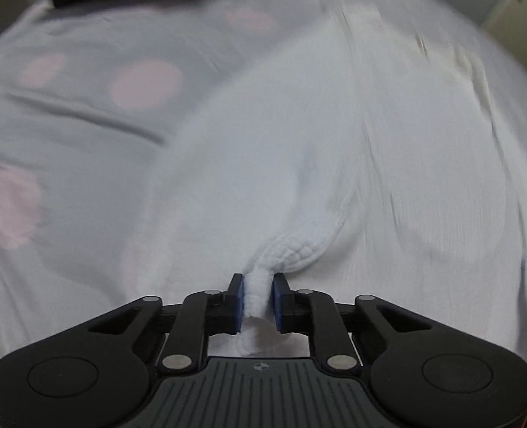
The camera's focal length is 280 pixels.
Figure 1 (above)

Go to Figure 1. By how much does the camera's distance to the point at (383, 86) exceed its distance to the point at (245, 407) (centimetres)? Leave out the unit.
25.6

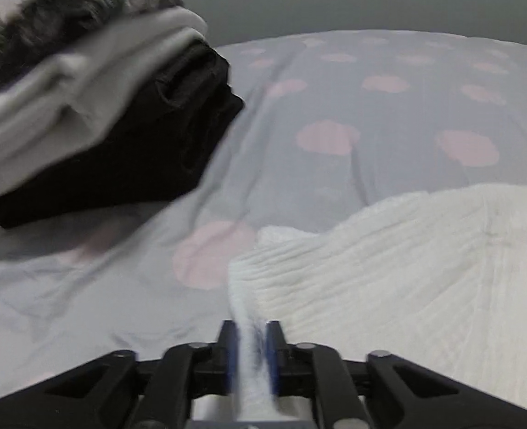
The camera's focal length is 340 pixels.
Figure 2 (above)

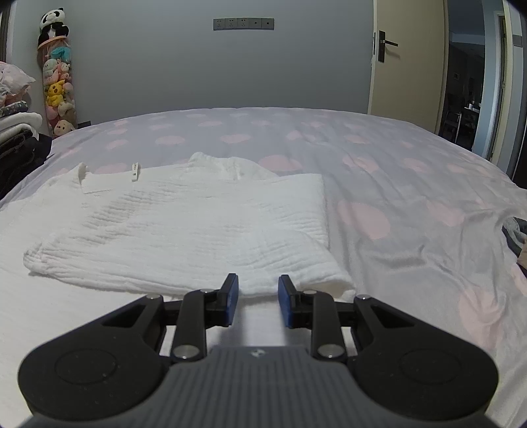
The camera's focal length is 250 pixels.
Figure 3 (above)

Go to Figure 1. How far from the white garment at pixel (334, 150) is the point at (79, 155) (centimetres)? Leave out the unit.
22.1

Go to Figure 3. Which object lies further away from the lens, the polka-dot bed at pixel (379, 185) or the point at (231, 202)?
polka-dot bed at pixel (379, 185)

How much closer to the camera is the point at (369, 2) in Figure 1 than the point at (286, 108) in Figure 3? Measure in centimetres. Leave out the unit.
46.9

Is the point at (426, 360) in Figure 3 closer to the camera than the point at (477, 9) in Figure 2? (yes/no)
yes

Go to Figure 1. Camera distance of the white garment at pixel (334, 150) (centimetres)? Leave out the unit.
24.4

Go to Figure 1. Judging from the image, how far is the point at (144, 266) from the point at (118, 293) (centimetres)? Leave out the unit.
2.7

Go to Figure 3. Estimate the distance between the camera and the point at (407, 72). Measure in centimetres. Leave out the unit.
133.1

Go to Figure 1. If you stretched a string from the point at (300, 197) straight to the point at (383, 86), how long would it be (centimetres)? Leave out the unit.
20.6

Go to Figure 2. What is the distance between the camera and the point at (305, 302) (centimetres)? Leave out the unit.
16.5

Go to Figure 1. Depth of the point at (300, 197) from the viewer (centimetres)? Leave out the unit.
22.0

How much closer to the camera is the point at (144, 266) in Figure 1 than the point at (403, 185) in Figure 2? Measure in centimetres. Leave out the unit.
9.4

